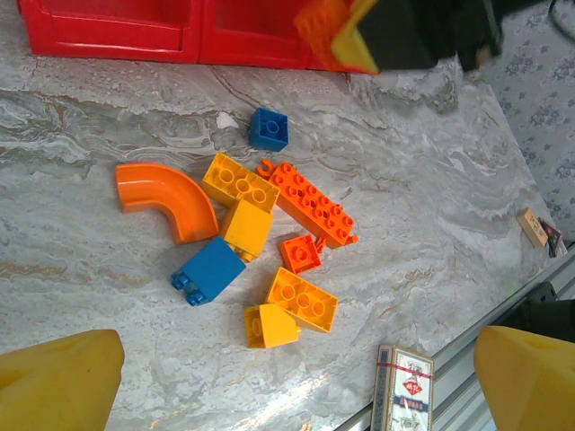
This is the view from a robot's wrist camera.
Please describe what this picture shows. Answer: The picture shows a group of toy building bricks and a tube-like piece lying on a marbled surface, with a bin at the top edge and a box of cards near the bottom.
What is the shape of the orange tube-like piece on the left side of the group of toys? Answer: It is curved, like a bent pipe.
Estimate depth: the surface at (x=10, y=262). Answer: 8.6 inches.
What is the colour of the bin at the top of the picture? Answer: Bright red
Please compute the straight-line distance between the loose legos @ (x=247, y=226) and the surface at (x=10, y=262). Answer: 6.1 inches.
